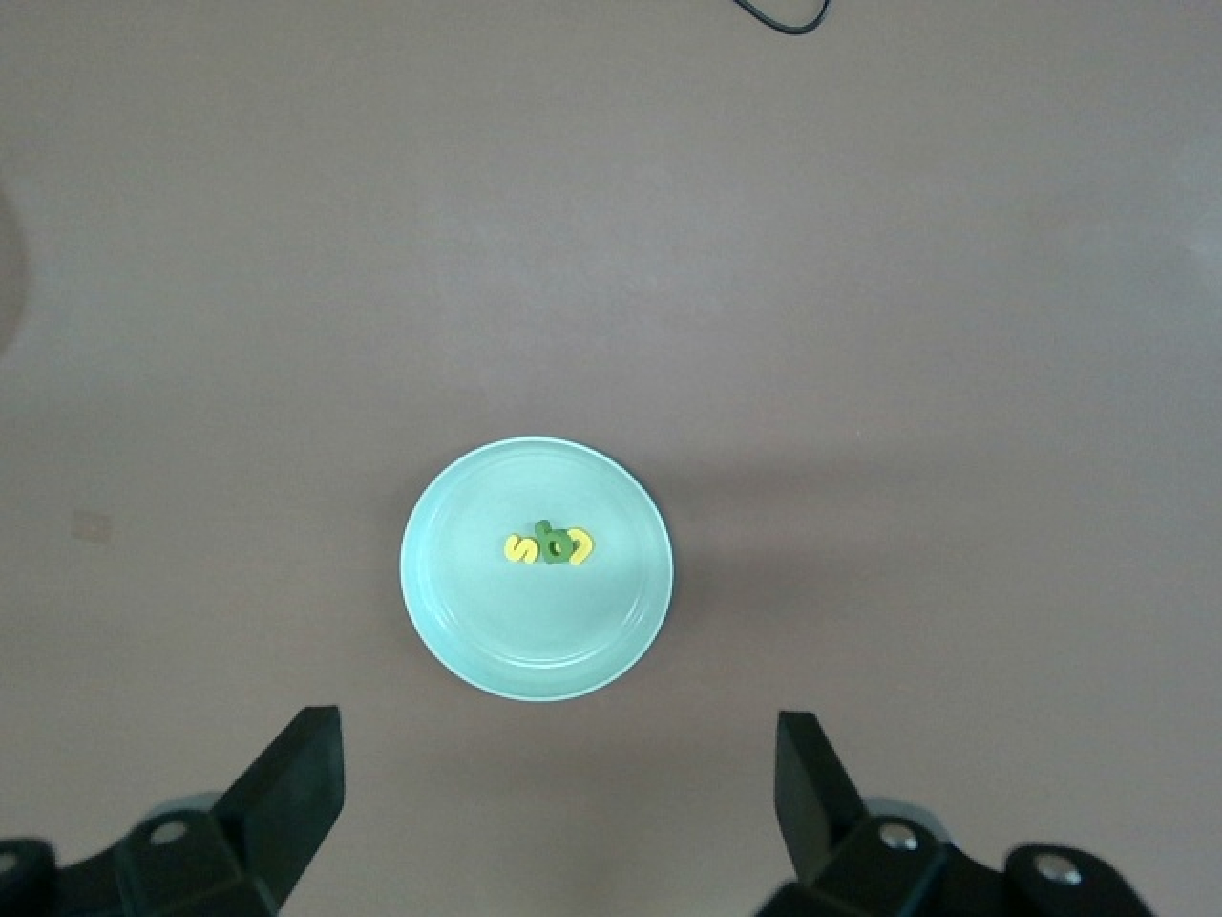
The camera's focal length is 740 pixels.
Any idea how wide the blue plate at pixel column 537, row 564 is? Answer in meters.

0.198

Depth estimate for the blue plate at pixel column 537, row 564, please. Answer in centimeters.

55.6

